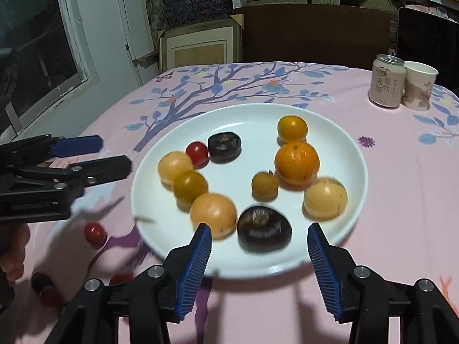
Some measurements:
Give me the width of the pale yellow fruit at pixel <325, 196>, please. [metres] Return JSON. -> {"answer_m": 0.04}
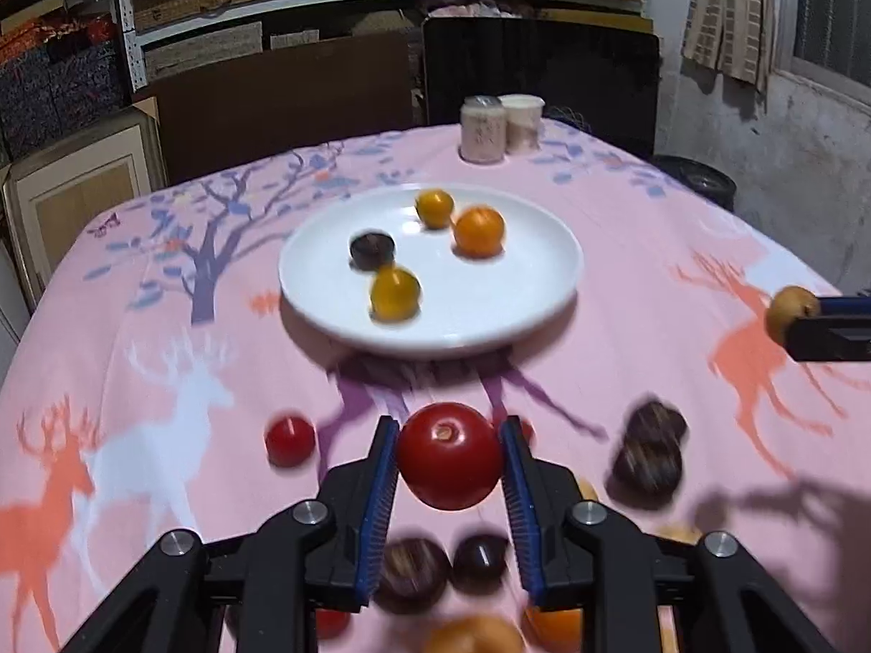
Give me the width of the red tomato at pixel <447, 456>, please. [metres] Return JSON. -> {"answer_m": 0.03}
